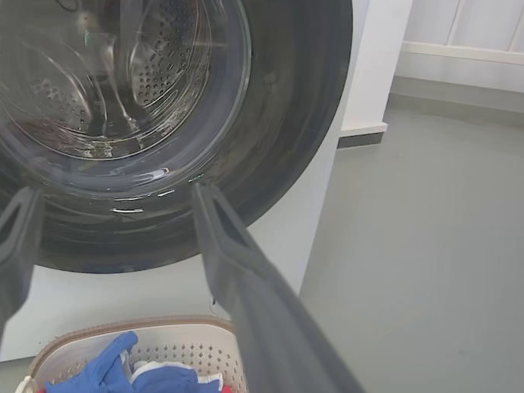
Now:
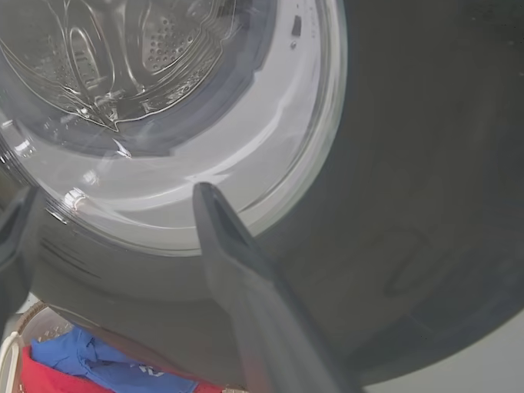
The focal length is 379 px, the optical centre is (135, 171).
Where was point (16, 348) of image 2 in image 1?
[30, 392]
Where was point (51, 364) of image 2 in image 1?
out of view
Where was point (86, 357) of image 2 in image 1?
out of view
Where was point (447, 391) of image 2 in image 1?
out of view
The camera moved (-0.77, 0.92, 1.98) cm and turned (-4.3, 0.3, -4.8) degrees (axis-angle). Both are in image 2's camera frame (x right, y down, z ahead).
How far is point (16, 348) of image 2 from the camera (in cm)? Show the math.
Match in image 1: (30, 392)
Lens distortion: small
With the camera's turn undone = (30, 392) rotated by (4.3, -0.3, 4.8) degrees = (16, 347)
Parallax in y = 347 - 348 = -1 px, too small to triangulate
Depth ≈ 44.7 cm
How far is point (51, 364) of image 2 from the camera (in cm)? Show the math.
Match in image 1: out of view, so can't triangulate
Depth ≈ 42.4 cm
